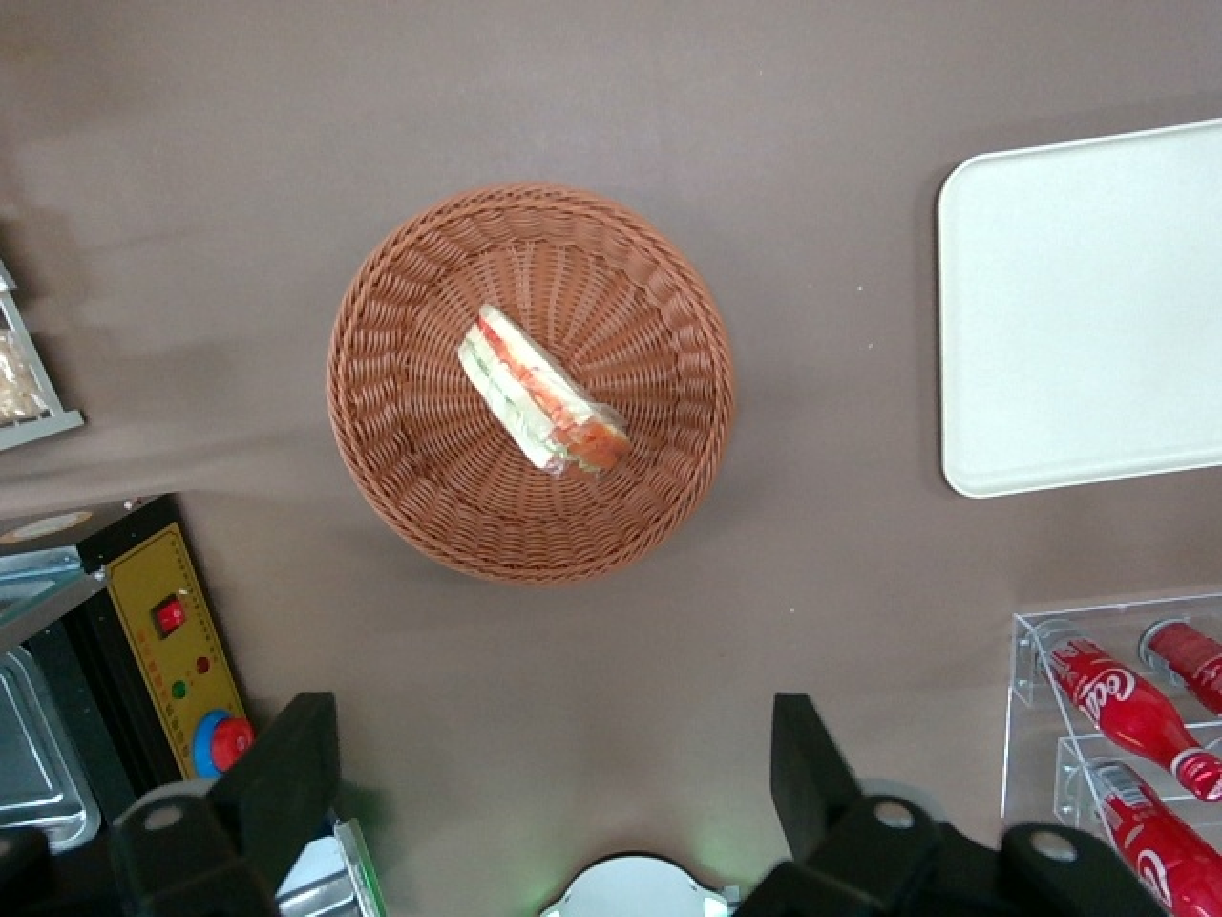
Imagine arms parked at each side of the frame. Which arm, left or right, would need to stretch more to reach the basket at 401,459?
=> Right
Stitching this image onto the right end of a panorama, would the basket at 401,459 sit nearer the stitch line than the far edge?
=> Yes
